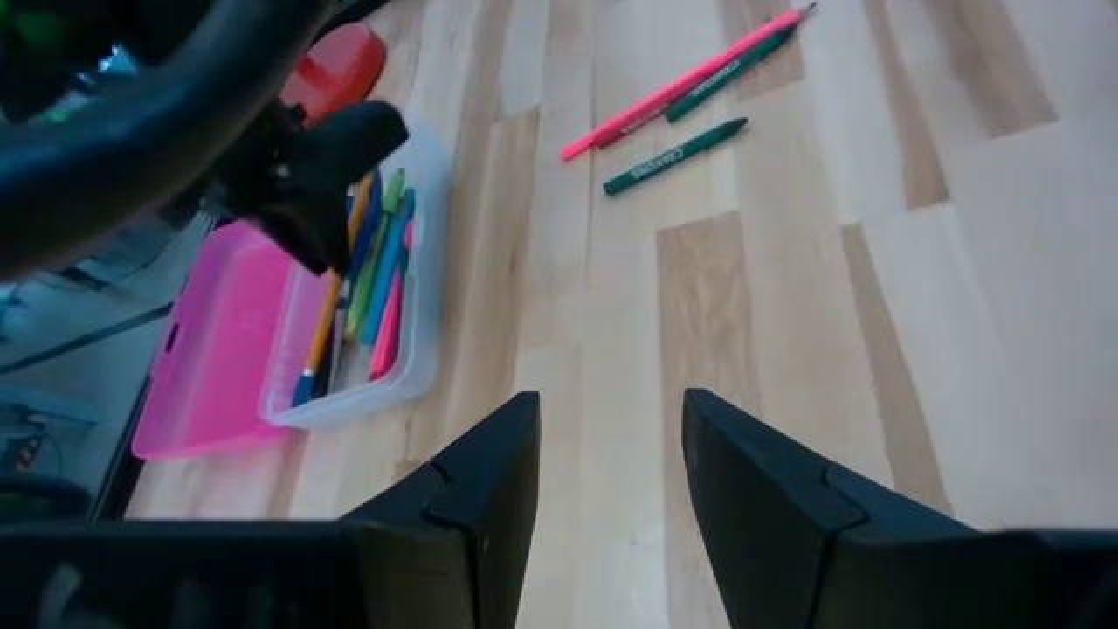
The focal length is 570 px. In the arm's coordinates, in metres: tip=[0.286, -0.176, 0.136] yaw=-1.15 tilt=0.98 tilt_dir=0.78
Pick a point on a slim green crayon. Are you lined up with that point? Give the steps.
Slim green crayon: pixel (724, 131)
Going straight down, the gripper lands at: (764, 542)
Gap right in the picture ≈ 0.019 m (as if seen from straight overhead; perspective puts the point's pixel left of the landing spot)
Gap up in the picture ≈ 0.213 m
Picture right, in the arm's axes = (cos(yaw), sin(yaw)) = (cos(-1.15), sin(-1.15)) = (0.408, -0.913)
Picture up, in the arm's axes = (-sin(yaw), cos(yaw)) = (0.913, 0.408)
Move = gap right × picture right + gap up × picture up = 0.019 × (0.408, -0.913) + 0.213 × (0.913, 0.408) = (0.202, 0.070) m
New position = tip + move = (0.286, -0.176) + (0.202, 0.070) = (0.488, -0.106) m
Length of the move = √(0.202² + 0.070²) = 0.214 m
Lined up (within 0.02 m)? 0.214 ≥ 0.02, so no
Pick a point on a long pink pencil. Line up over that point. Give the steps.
Long pink pencil: pixel (650, 107)
Going straight down, the gripper lands at: (764, 542)
Gap right in the picture ≈ -0.021 m
Gap up in the picture ≈ 0.257 m
Picture right, in the arm's axes = (cos(yaw), sin(yaw)) = (cos(-1.15), sin(-1.15)) = (0.408, -0.913)
Picture up, in the arm's axes = (-sin(yaw), cos(yaw)) = (0.913, 0.408)
Move = gap right × picture right + gap up × picture up = -0.021 × (0.408, -0.913) + 0.257 × (0.913, 0.408) = (0.226, 0.124) m
New position = tip + move = (0.286, -0.176) + (0.226, 0.124) = (0.512, -0.052) m
Length of the move = √(0.226² + 0.124²) = 0.258 m
Lined up before the move (within 0.02 m)? 0.258 ≥ 0.02, so no
